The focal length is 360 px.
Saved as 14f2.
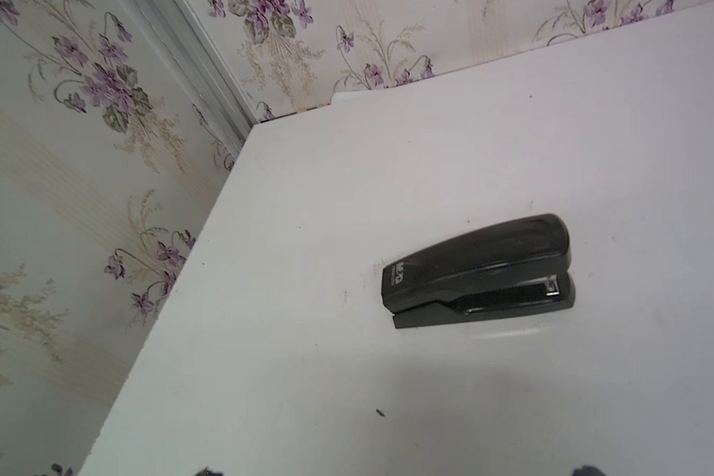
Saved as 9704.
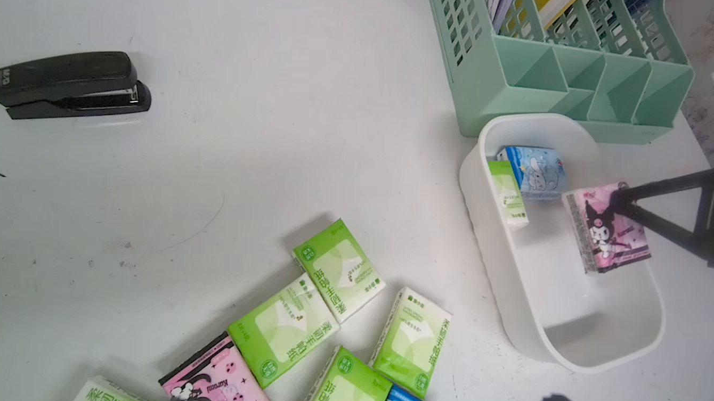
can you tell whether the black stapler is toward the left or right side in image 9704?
Left.
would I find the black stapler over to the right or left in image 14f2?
Right.
